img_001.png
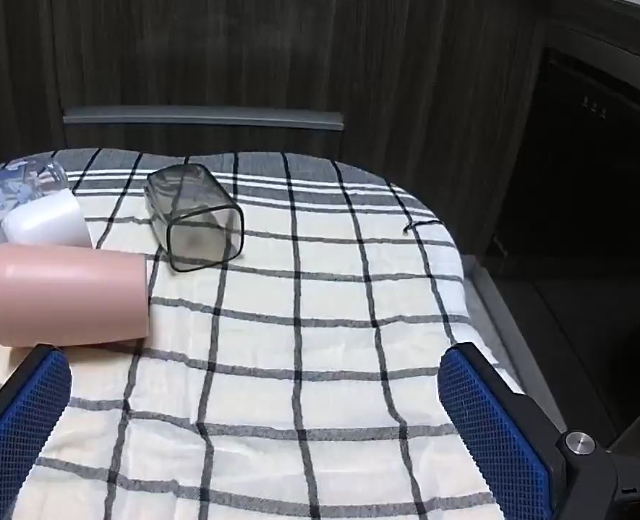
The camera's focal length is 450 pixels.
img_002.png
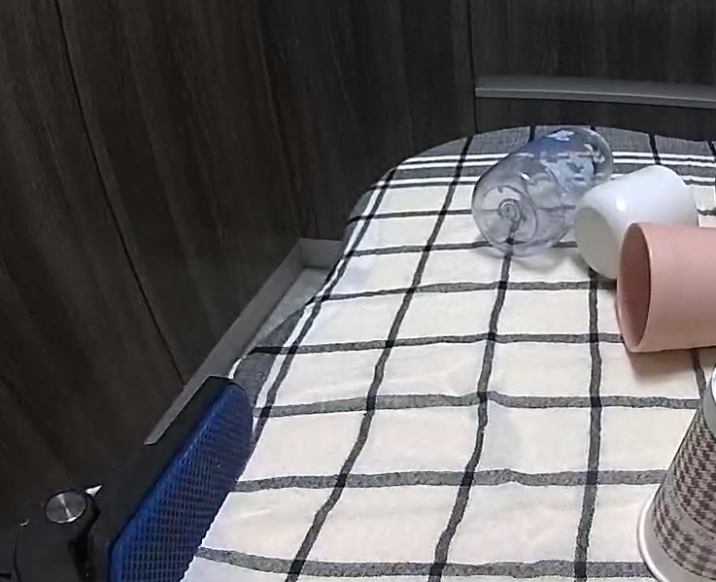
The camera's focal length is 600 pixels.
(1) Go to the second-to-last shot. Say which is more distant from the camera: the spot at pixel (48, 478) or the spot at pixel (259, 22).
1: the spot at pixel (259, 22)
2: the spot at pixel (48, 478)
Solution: 1
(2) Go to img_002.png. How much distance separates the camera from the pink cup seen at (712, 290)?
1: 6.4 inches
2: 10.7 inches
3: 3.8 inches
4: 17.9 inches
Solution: 2
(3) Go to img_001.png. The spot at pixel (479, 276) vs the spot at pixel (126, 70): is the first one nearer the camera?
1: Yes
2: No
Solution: 2
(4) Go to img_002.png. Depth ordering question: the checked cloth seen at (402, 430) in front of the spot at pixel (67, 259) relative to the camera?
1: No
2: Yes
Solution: 2
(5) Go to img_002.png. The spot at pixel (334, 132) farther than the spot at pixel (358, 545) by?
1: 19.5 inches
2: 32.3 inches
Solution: 2
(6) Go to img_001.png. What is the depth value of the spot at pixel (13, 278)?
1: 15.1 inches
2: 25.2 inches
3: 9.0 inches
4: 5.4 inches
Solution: 3
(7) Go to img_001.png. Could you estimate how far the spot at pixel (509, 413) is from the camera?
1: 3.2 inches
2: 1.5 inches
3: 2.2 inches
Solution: 1
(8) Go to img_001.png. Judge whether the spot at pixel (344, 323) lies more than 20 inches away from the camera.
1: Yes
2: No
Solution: 2
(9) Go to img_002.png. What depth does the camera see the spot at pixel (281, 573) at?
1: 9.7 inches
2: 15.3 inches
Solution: 1
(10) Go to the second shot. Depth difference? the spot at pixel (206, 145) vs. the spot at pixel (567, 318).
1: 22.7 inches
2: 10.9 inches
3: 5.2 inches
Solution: 1
